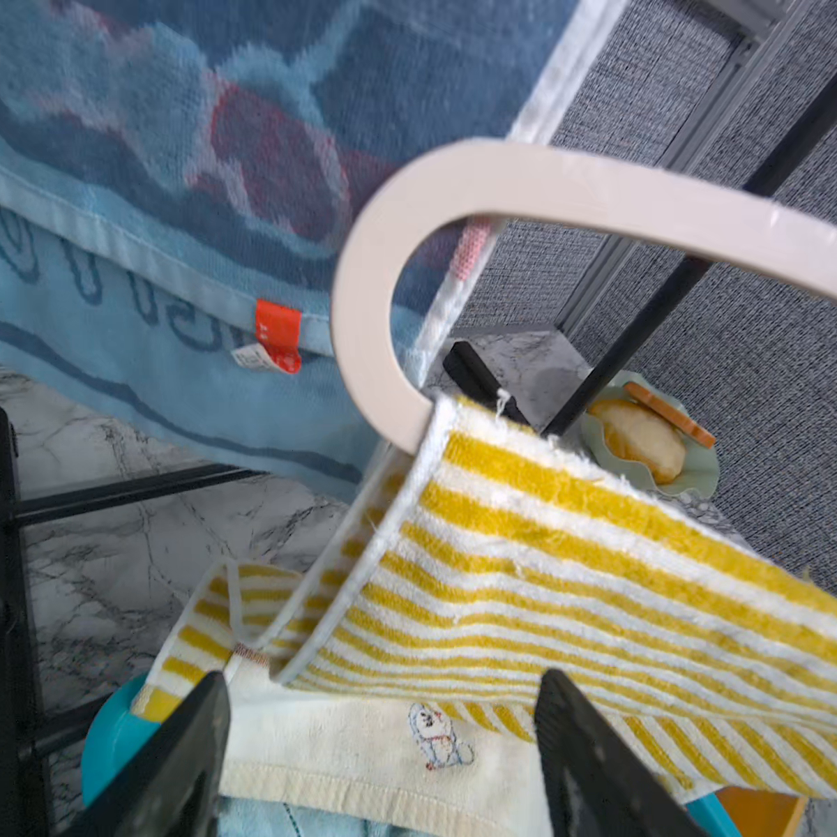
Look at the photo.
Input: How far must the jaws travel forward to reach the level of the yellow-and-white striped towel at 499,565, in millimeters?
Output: Something like 54 mm.
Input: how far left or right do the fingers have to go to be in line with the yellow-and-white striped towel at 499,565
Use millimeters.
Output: I'd say 39 mm right.
